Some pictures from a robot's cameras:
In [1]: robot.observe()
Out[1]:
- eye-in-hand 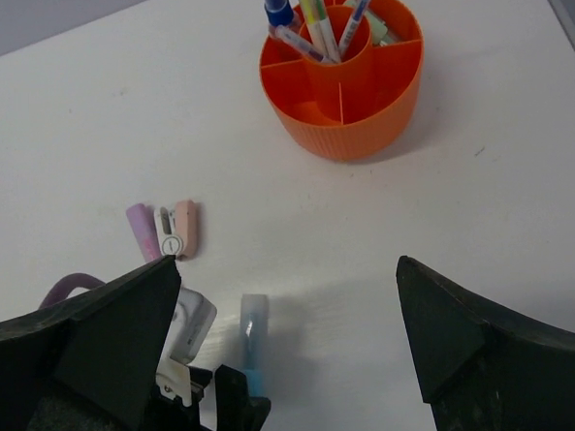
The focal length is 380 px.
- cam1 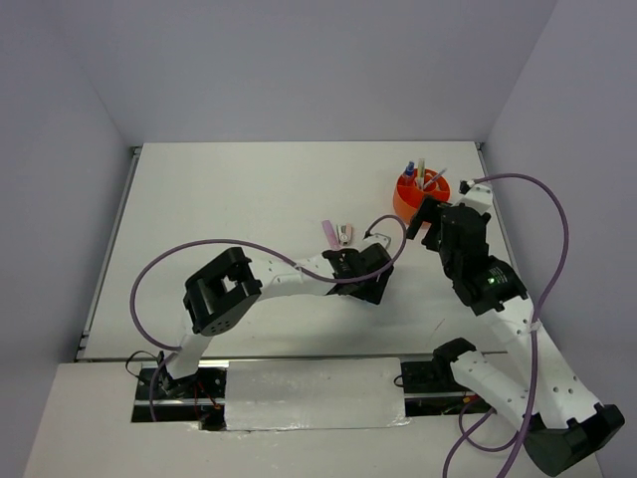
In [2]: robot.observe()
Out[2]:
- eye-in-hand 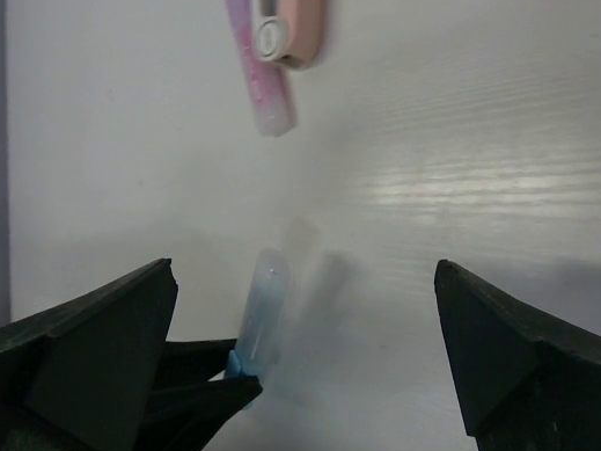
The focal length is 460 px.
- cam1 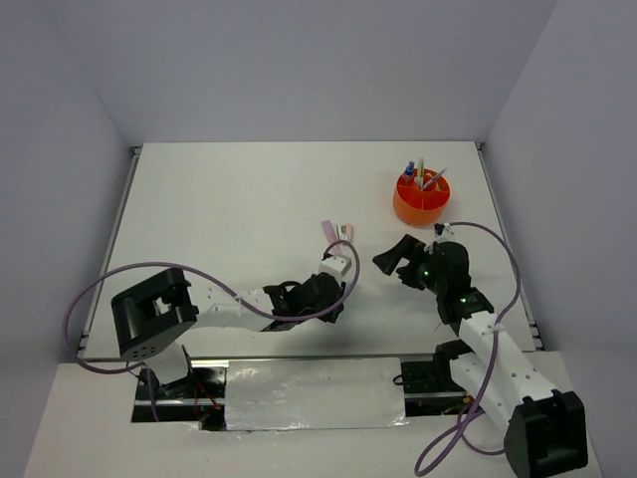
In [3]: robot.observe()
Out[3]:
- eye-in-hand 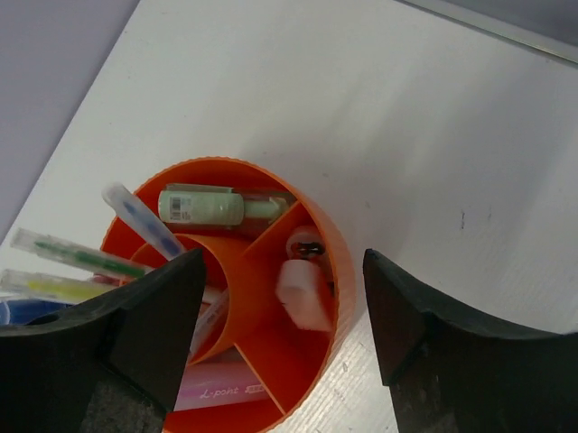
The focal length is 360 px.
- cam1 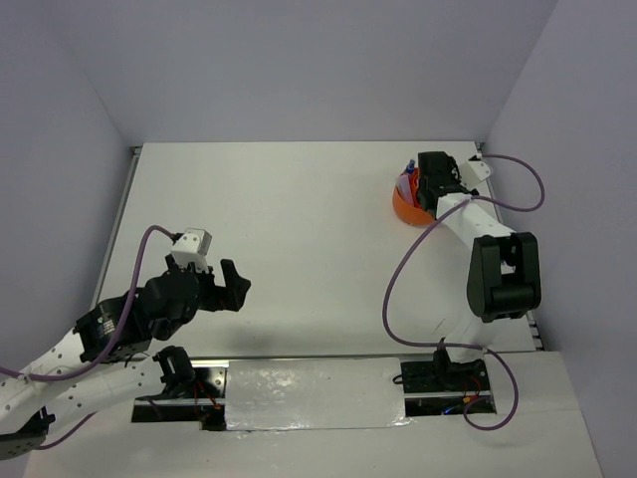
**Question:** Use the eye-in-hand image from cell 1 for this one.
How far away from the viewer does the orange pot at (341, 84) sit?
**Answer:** Close to 33.0 centimeters.

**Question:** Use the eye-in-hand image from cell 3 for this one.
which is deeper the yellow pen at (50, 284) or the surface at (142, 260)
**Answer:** The surface at (142, 260), I'd say.

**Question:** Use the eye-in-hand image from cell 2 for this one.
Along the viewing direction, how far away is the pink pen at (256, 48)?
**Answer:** It's 26.7 centimeters away.

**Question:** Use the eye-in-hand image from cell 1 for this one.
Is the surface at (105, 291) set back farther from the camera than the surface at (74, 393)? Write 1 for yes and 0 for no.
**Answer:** 1

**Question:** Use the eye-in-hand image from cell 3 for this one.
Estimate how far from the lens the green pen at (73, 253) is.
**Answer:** Somewhere near 15.1 centimeters.

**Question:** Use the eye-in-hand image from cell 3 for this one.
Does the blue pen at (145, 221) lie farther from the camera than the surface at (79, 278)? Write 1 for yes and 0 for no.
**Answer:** 0

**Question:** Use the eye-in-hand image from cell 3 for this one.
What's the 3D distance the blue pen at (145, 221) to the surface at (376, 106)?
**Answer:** Estimated: 18.6 centimeters.

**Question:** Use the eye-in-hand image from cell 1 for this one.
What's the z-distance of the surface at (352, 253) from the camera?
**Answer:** It's 38.4 centimeters away.

